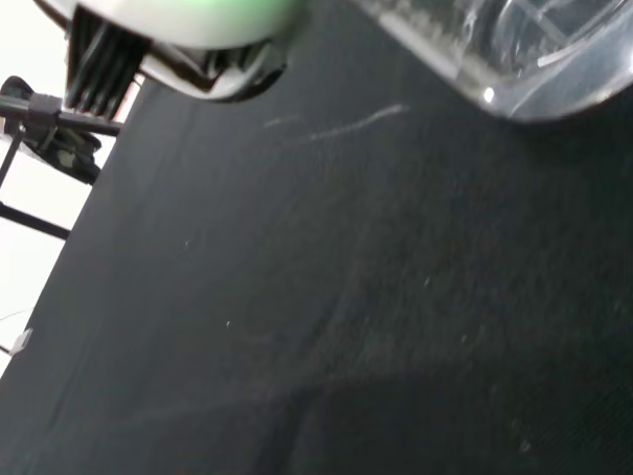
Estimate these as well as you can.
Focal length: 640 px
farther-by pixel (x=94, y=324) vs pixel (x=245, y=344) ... 6.7 inches
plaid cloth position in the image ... Can't see any plaid cloth
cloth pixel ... (x=341, y=329)
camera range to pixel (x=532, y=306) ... 4.8 inches
